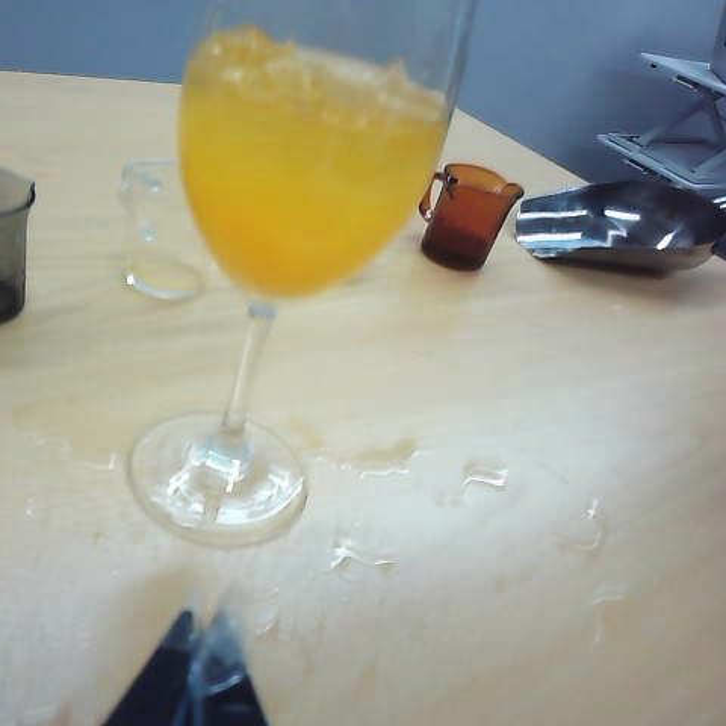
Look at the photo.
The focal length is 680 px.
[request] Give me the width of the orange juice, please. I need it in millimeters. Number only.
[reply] 69
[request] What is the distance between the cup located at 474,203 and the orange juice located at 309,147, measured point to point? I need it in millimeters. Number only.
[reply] 342
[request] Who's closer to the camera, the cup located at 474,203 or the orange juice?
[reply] orange juice
